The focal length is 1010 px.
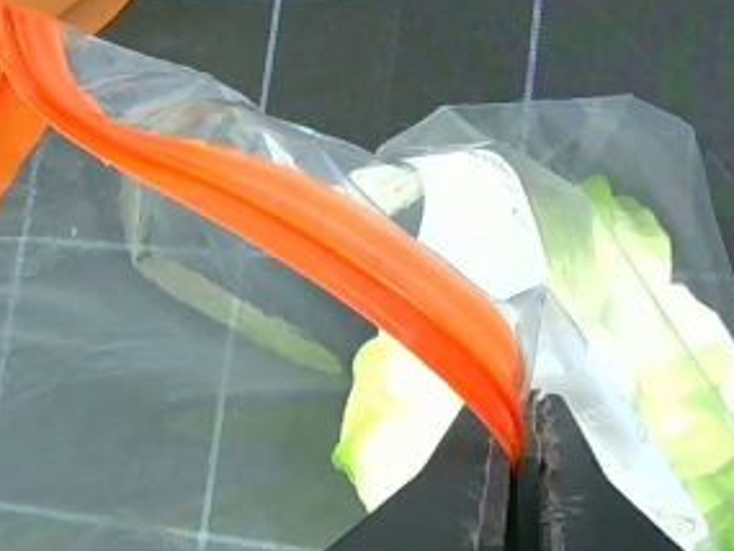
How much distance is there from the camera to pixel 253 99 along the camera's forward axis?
413 mm

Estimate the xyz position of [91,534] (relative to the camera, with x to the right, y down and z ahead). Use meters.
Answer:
(-0.106, 0.102, 0.414)

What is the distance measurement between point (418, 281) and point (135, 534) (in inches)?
12.66

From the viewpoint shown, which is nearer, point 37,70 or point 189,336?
point 37,70

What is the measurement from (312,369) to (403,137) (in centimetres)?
9.4

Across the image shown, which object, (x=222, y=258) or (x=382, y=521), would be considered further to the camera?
(x=222, y=258)

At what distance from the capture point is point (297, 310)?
15.72 inches

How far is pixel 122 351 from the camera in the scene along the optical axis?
424 millimetres

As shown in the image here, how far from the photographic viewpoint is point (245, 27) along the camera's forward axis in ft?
1.378

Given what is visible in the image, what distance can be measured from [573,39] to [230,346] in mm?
176

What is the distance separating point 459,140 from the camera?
0.372 metres

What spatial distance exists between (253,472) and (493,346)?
0.290 metres

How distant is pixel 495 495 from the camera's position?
10.0cm

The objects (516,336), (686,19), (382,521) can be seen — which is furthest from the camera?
(686,19)

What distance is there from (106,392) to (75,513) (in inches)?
1.92

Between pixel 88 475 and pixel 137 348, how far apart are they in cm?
5.3

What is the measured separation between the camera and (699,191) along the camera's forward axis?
1.092 feet

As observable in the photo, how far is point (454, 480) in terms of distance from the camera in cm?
10.4

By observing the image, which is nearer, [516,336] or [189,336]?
[516,336]

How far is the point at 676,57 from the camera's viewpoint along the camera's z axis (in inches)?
13.57

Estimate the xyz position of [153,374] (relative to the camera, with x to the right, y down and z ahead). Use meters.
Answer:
(-0.083, 0.039, 0.417)

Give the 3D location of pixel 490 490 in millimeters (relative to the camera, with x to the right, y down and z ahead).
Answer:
(13, 22, 101)

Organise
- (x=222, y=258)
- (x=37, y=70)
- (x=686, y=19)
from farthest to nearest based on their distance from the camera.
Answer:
1. (x=222, y=258)
2. (x=686, y=19)
3. (x=37, y=70)
